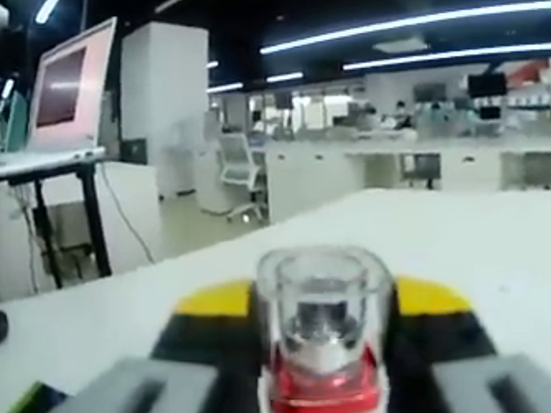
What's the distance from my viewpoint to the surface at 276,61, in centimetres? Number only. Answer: 479.9
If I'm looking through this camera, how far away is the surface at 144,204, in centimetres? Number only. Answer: 194.6
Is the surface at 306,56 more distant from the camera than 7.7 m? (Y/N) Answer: N
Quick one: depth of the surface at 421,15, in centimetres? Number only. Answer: 378.8
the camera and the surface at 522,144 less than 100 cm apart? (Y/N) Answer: N
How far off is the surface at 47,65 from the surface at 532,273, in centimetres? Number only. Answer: 102.3
